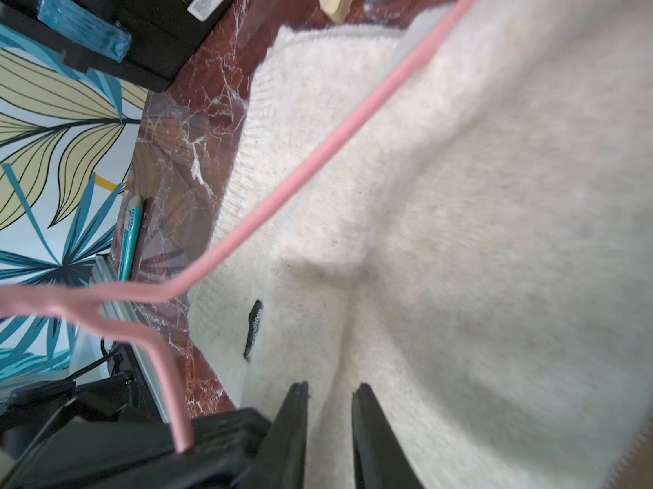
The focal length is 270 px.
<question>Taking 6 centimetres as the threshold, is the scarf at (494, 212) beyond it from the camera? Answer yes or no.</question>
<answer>yes</answer>
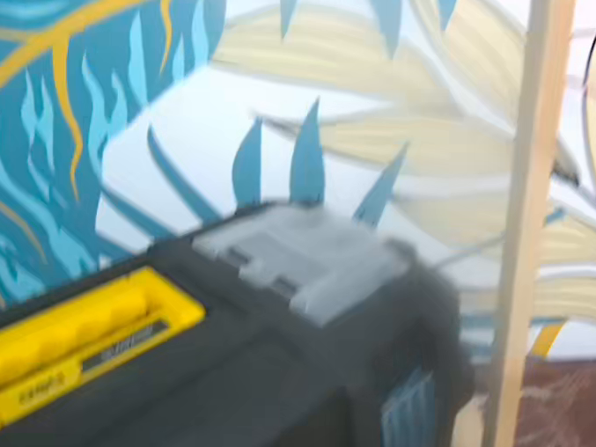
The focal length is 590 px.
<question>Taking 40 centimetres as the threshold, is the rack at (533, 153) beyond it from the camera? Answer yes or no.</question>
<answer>no</answer>
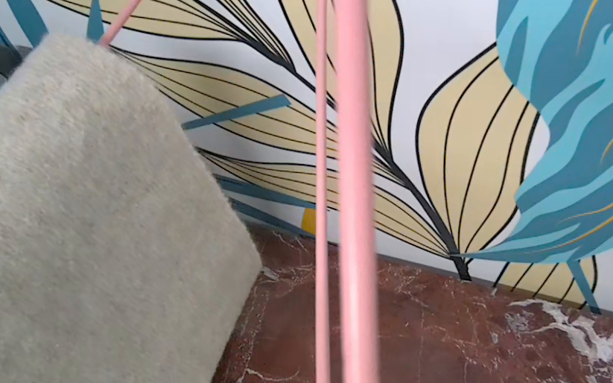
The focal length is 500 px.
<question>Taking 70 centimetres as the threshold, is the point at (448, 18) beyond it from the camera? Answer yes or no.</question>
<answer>no</answer>
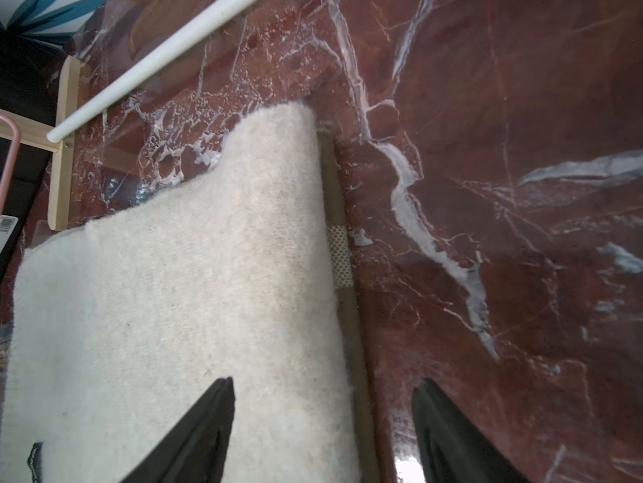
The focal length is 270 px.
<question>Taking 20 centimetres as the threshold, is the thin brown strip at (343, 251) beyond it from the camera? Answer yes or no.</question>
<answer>no</answer>
